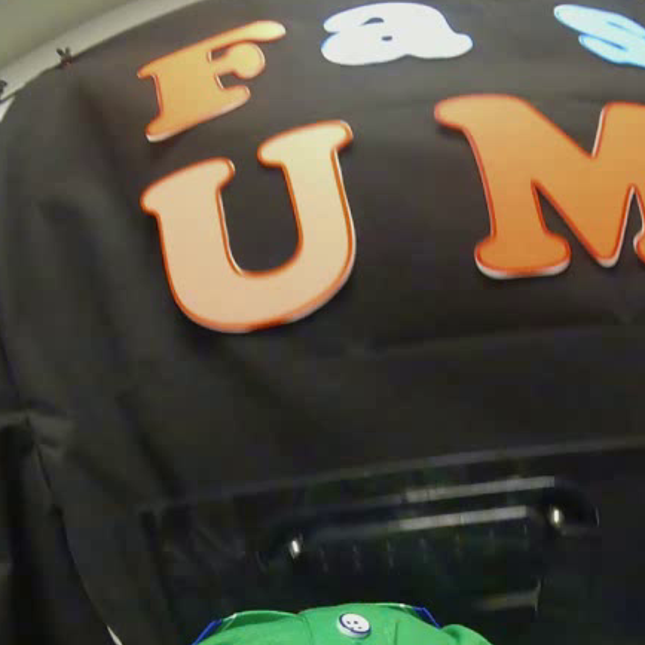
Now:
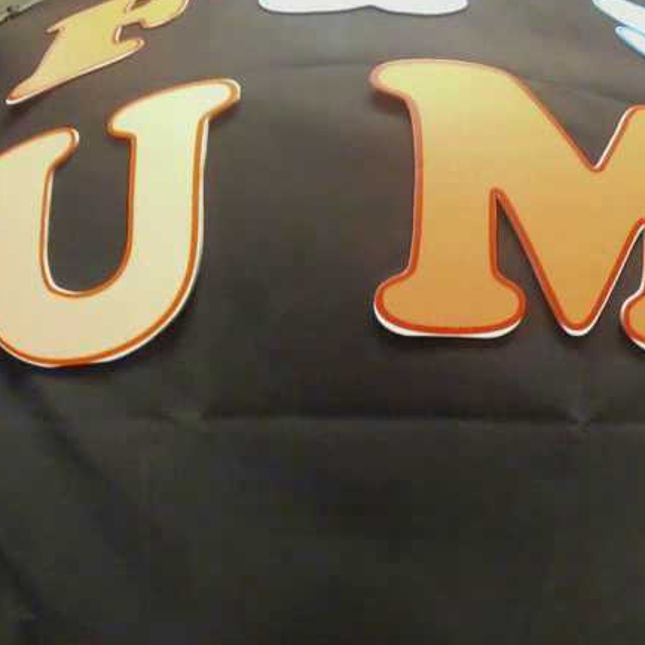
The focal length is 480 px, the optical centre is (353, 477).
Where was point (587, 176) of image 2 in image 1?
[588, 162]
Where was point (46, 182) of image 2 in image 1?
[216, 199]
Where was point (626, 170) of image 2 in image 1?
[612, 153]
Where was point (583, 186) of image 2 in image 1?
[587, 169]
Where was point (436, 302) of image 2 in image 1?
[514, 255]
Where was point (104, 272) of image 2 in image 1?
[283, 258]
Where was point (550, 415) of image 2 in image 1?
[605, 320]
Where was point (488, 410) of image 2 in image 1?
[564, 321]
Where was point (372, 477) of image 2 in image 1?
[498, 376]
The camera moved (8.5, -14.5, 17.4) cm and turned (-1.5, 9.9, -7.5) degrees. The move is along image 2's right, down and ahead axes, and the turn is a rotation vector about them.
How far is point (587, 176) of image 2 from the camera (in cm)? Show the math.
In image 1: (588, 162)
Lens distortion: too large to triangulate
Depth: about 30.7 cm
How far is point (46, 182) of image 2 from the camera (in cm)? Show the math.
In image 1: (216, 199)
Lens distortion: too large to triangulate
Depth: about 31.6 cm
